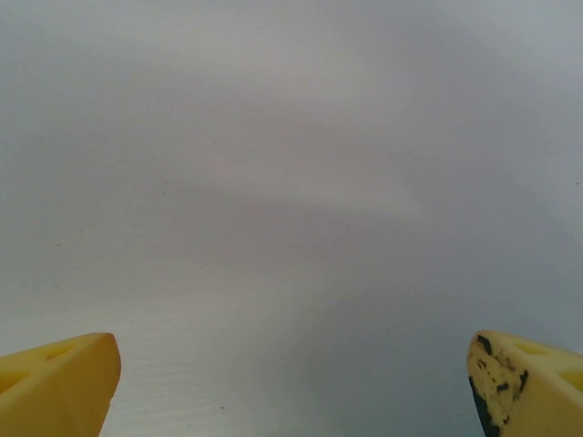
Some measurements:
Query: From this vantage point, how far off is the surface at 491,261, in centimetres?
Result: 24.4cm
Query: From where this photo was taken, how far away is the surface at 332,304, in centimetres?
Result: 18.1cm
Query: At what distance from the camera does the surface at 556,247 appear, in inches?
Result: 11.2in
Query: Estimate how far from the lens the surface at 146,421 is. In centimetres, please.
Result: 13.5cm
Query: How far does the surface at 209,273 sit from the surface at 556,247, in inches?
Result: 11.0in
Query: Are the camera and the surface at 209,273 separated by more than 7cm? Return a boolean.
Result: true
